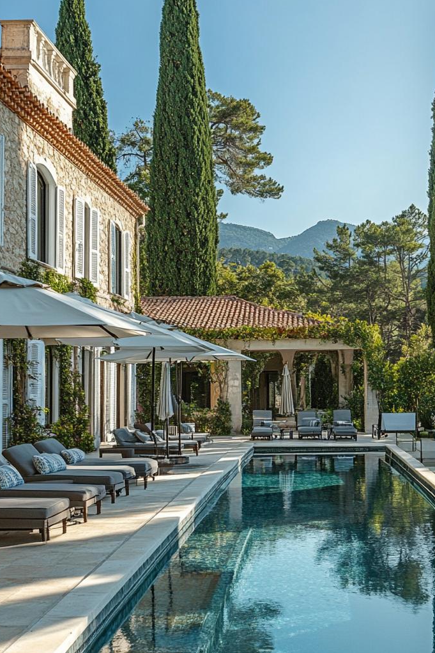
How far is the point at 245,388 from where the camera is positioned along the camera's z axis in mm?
26759

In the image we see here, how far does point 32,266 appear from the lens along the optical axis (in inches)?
602

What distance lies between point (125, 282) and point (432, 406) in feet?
37.0

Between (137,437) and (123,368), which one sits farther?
(123,368)

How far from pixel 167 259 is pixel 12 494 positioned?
87.8 ft

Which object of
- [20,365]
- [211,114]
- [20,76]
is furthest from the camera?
[211,114]

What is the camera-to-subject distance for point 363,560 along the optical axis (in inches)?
331

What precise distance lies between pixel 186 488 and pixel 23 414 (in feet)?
13.1

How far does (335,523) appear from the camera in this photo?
35.1 feet

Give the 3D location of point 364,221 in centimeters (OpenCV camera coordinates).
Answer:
(984, -702, 5273)

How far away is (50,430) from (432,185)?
24.0m

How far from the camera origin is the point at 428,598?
22.9 ft

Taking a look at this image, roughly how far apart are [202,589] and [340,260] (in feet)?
157

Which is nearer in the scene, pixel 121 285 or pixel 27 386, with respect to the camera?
pixel 27 386

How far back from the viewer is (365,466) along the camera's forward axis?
17.9 metres

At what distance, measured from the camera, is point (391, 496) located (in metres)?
13.4

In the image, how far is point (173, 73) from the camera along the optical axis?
35058 millimetres

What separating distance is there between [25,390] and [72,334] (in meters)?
4.25

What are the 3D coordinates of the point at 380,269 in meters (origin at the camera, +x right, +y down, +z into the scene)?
(10.75, -3.72, 51.80)

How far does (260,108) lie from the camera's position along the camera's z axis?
144ft

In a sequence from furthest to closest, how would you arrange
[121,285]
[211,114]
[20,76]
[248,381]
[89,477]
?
[211,114], [248,381], [121,285], [20,76], [89,477]

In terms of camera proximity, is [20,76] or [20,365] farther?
[20,76]

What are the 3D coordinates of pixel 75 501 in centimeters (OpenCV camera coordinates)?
(-160, 198, 884)
